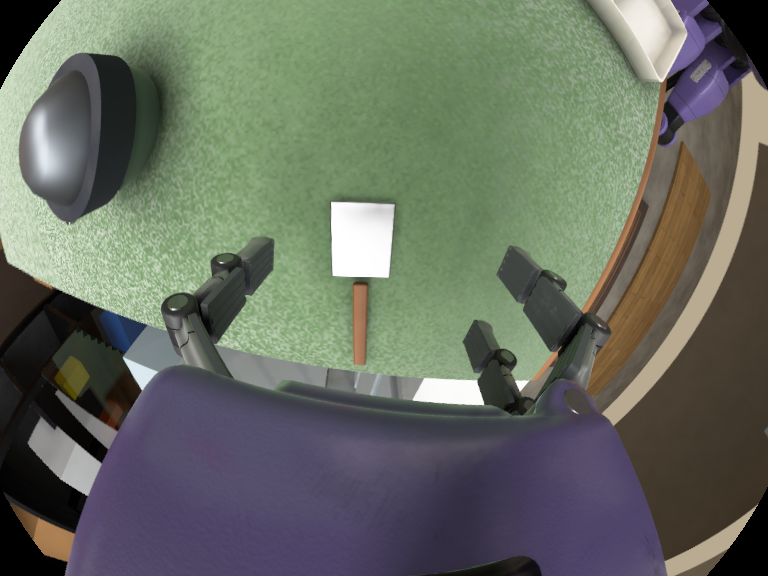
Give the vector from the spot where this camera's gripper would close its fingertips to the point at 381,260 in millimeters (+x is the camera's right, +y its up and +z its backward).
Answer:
(-2, 14, -46)

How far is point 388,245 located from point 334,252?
0.130 feet

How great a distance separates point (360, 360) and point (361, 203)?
0.148 m

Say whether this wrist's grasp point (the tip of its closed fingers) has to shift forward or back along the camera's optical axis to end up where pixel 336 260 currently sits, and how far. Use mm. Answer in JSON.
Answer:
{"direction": "forward", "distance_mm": 44}

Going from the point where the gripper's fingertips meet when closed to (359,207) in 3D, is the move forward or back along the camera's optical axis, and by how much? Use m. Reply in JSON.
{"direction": "forward", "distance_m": 0.023}

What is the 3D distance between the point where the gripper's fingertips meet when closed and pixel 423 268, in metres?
0.064

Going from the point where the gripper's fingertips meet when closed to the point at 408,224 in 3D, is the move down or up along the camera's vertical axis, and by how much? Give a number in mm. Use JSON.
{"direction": "up", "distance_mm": 39}

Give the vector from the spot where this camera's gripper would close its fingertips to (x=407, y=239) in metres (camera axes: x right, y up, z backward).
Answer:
(0.017, 0.029, -0.042)

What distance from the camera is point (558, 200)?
0.572ft

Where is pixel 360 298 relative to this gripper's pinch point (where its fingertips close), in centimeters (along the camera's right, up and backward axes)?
(-1.8, -1.5, -5.7)

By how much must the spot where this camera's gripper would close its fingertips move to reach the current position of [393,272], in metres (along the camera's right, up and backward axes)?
(0.008, 0.005, -0.056)

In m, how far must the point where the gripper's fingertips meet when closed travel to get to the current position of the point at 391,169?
0.074

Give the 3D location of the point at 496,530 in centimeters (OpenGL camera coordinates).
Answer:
(1.3, -2.7, -1.8)

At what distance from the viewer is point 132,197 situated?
14.5cm

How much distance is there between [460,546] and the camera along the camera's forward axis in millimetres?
17

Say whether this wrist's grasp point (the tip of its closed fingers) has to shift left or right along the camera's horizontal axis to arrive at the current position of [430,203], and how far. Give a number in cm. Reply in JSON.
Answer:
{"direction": "right", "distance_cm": 3.3}

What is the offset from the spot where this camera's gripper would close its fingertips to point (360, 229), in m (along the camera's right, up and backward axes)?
(-0.016, 0.034, -0.032)

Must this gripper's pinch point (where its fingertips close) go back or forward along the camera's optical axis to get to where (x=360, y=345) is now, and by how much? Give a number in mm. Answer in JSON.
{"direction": "forward", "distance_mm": 86}

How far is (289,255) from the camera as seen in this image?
0.623ft

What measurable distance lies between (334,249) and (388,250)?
3.9cm
